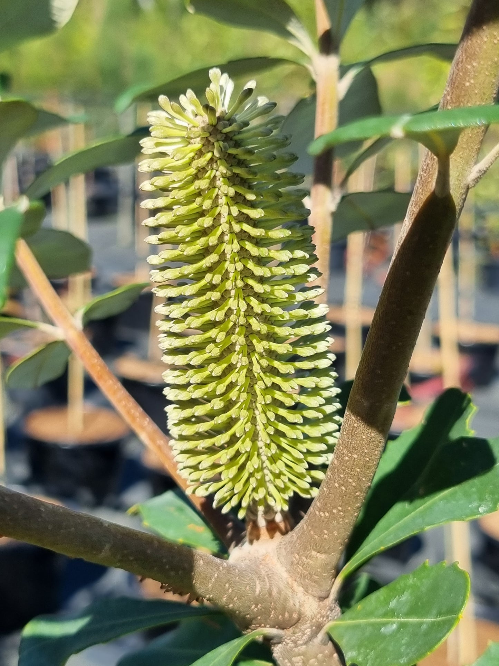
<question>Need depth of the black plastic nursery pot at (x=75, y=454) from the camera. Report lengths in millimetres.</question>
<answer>1196 mm</answer>
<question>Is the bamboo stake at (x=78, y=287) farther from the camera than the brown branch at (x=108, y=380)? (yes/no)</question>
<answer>Yes</answer>
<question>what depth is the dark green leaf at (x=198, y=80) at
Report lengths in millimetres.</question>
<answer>336 mm</answer>
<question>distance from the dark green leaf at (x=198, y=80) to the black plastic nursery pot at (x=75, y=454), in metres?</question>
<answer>0.913 m</answer>
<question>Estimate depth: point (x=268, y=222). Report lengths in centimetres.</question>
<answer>30.2 cm</answer>
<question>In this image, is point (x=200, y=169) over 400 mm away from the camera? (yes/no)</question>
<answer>No</answer>
